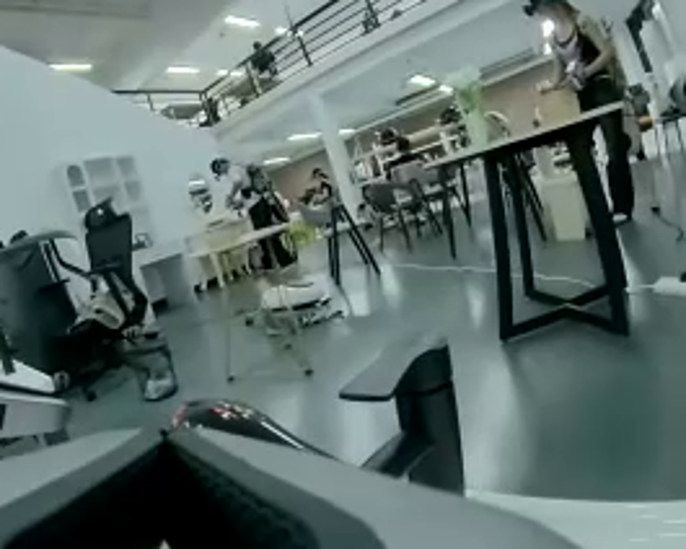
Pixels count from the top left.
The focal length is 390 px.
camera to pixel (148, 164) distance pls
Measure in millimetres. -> 4103 millimetres
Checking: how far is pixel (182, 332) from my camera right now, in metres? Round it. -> 2.92 metres
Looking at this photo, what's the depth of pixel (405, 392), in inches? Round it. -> 10 inches
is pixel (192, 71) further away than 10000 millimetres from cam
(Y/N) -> N
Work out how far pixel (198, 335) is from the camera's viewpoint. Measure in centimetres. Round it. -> 277 centimetres
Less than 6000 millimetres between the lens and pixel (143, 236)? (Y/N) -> Y
